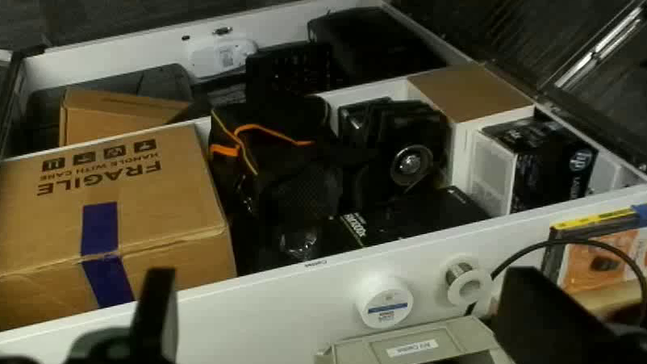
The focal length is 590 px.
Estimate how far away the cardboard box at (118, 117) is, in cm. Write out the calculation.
Actual size ≈ 19.7 cm
Opposite edges: (60, 117), (173, 117)
Apparent size = 173 − 60 = 113 px
Distance from the camera = focal length × actual size / apparent size = 590 × 19.7 / 113 = 102.9 cm
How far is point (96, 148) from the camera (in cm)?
96.5
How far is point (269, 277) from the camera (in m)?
0.679
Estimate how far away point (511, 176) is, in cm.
79.6
